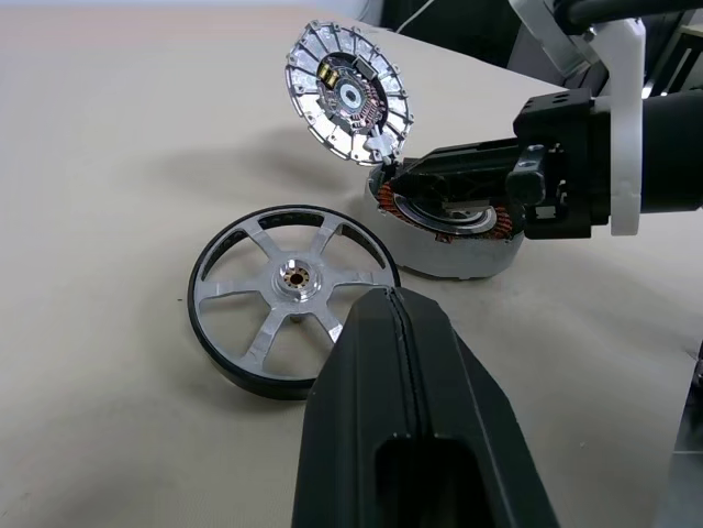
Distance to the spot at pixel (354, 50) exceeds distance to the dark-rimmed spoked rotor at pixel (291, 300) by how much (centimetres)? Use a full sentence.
The front-to-back separation from the dark-rimmed spoked rotor at pixel (291, 300) back to the spot at pixel (354, 50) is 8.8cm.
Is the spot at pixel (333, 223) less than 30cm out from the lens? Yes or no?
Yes
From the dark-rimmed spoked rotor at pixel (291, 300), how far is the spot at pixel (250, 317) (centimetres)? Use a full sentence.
The actual distance between the dark-rimmed spoked rotor at pixel (291, 300) and the spot at pixel (250, 317) is close to 2.3cm.
